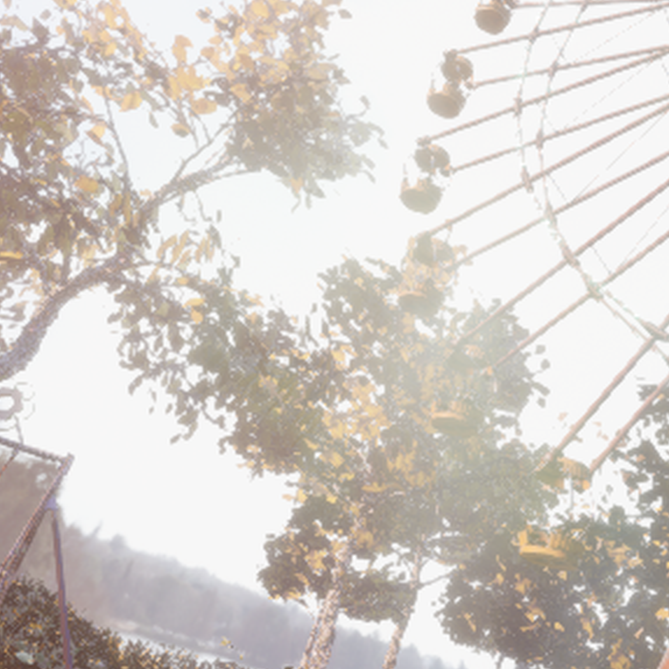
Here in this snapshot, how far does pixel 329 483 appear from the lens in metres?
56.7

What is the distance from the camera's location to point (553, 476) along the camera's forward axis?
20981 mm

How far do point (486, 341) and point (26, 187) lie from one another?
3260 cm

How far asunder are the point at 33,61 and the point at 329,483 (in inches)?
1347

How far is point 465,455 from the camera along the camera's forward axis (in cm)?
4798

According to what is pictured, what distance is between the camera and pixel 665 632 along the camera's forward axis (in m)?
34.1

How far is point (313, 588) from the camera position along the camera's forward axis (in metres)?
52.9

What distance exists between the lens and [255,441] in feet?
173

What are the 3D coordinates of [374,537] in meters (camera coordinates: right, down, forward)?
(3.45, 14.03, 54.50)

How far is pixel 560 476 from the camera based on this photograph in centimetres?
2087

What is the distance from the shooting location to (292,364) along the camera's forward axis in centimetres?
3434

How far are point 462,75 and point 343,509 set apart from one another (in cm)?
3161

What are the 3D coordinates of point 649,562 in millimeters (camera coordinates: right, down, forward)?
(13773, 9891, 31055)

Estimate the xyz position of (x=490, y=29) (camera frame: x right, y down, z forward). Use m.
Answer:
(7.76, -15.05, 34.72)

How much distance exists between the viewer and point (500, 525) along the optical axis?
5862 centimetres
